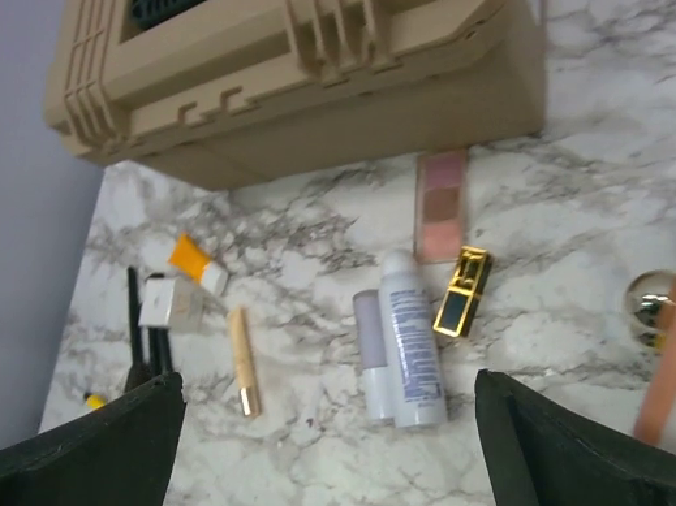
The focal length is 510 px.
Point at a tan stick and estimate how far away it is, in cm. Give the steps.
Location: (242, 360)
Opposite edges: (234, 309), (253, 416)
Span in pixels = sqrt((253 - 234)^2 + (416 - 309)^2) = 109 px
True span: about 12.5 cm
Depth = focal length * true span / span in pixels = 510 * 12.5 / 109 = 58.5 cm
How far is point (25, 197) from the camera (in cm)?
77.9
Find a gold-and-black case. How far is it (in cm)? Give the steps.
Location: (461, 292)
Opposite edges: (448, 336), (480, 249)
Span in pixels = sqrt((480 - 448)^2 + (336 - 249)^2) = 93 px
True span: about 7.6 cm
Depth = focal length * true span / span in pixels = 510 * 7.6 / 93 = 41.7 cm
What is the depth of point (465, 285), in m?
0.423
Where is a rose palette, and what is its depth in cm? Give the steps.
Location: (442, 202)
Opposite edges: (438, 264), (442, 153)
Span in pixels = sqrt((442 - 438)^2 + (264 - 153)^2) = 111 px
True span: about 10.5 cm
Depth = focal length * true span / span in pixels = 510 * 10.5 / 111 = 48.2 cm
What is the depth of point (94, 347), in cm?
75.0
